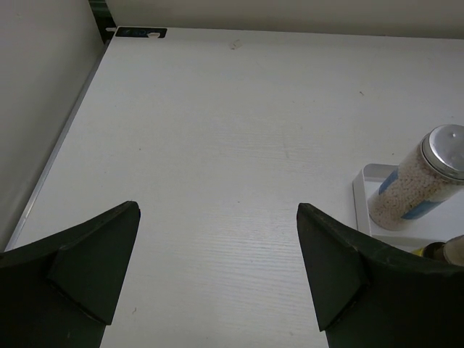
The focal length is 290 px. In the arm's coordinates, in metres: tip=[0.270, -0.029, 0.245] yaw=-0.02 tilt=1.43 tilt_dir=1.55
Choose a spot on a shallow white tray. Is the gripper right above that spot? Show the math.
Shallow white tray: pixel (444, 224)
Where the gripper would land: (222, 288)
Gap right in the picture ≈ 0.297 m
Gap up in the picture ≈ 0.080 m
Picture right, in the arm's axes = (cos(yaw), sin(yaw)) = (cos(-0.02), sin(-0.02)) = (1.000, -0.020)
Picture up, in the arm's axes = (-sin(yaw), cos(yaw)) = (0.020, 1.000)
Move = gap right × picture right + gap up × picture up = 0.297 × (1.000, -0.020) + 0.080 × (0.020, 1.000) = (0.299, 0.074) m
Target = tip + move = (0.270, -0.029) + (0.299, 0.074) = (0.569, 0.045) m
Length of the move = √(0.299² + 0.074²) = 0.308 m
Lined up (within 0.02 m)? 0.308 ≥ 0.02, so no
